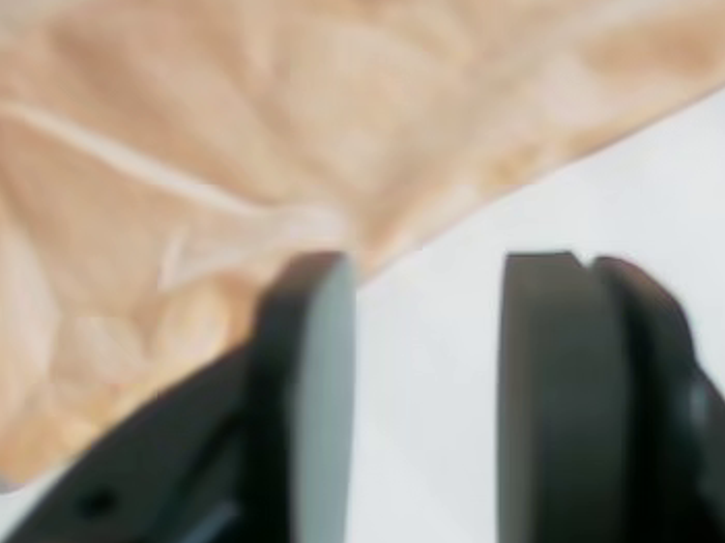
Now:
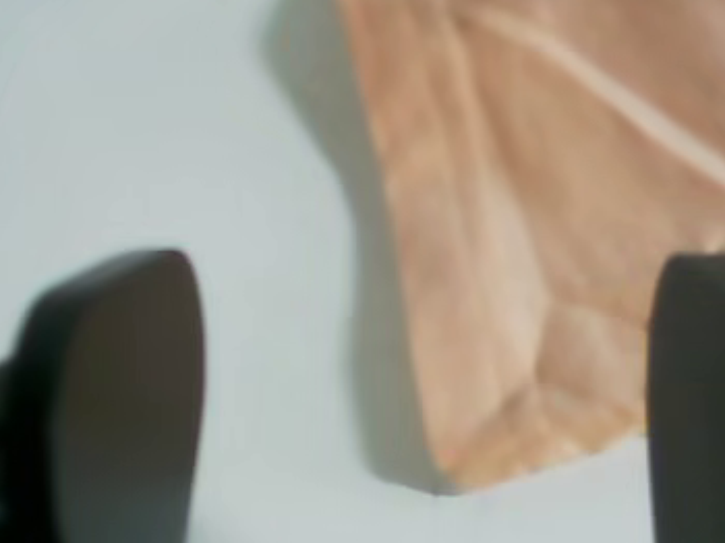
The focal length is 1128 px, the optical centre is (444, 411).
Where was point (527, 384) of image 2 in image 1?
[42, 383]
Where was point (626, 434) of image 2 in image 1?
[118, 403]
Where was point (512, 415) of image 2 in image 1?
[32, 409]
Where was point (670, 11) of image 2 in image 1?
[119, 70]
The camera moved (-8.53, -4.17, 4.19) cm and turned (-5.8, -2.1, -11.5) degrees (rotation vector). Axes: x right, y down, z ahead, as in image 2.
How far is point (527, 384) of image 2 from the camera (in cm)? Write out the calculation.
Same point in image 1: (42, 383)
Lens distortion: small
Without the rotation = (42, 383) rotated by (5.8, 2.1, 11.5) degrees = (109, 194)
Parallax in x = 109 - 527 = -418 px
Pixels from centre = 109 - 444 = -335 px
Depth = (focal length · move right - pixels from centre · move ahead) / parallax = (1128 · (-8.53) - (-335) · 4.19) / (-418) = (-9621.84 - (-1403.65)) / (-418) = -8218.19 / (-418) = 19.7 cm
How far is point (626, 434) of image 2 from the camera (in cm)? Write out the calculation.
Same point in image 1: (118, 403)
Lens distortion: small
Without the rotation = (118, 403) rotated by (5.8, 2.1, 11.5) degrees = (179, 229)
Parallax in x = 179 - 626 = -447 px
Pixels from centre = 179 - 444 = -265 px
Depth = (focal length · move right - pixels from centre · move ahead) / parallax = (1128 · (-8.53) - (-265) · 4.19) / (-447) = (-9621.84 - (-1110.35)) / (-447) = -8511.49 / (-447) = 19.0 cm
